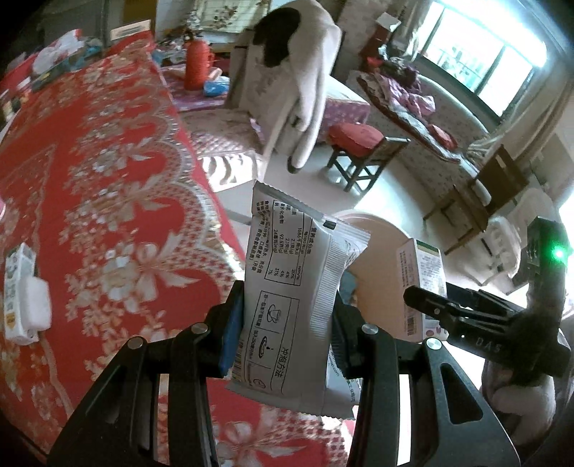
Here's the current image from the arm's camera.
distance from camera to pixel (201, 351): 6.6cm
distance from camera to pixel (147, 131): 30.2cm
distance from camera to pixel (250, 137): 79.4cm
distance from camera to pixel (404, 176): 180.8cm
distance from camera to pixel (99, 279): 17.5cm
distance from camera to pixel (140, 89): 37.5cm
